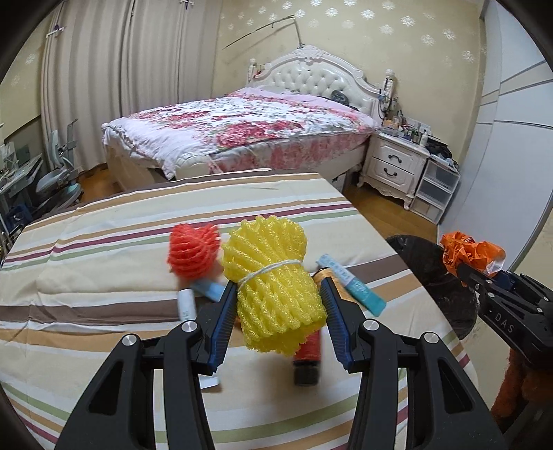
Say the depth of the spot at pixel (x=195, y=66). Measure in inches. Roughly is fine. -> The camera is 82 in from the spot at pixel (x=195, y=66).
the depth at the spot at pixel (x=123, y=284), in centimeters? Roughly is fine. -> Estimated at 19 cm.
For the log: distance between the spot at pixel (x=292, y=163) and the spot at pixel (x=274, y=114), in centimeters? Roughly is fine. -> Roughly 38 cm in a straight line.
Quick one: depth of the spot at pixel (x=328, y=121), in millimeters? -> The depth is 1085 mm.
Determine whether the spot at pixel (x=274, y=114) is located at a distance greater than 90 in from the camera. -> no
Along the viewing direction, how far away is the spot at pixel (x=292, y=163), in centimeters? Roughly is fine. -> I'd estimate 88 cm.
